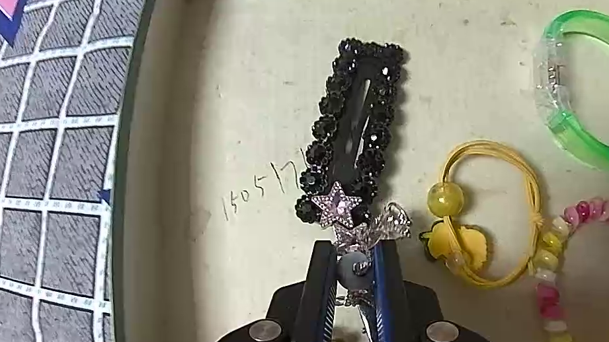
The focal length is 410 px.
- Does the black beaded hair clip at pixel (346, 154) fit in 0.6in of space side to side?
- No
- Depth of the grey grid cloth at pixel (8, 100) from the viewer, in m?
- ~0.176m
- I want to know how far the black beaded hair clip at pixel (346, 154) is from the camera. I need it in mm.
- ~152mm
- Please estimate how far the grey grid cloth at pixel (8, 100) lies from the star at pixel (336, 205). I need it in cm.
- ~20.9cm
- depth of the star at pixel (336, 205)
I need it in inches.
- ~5.6in
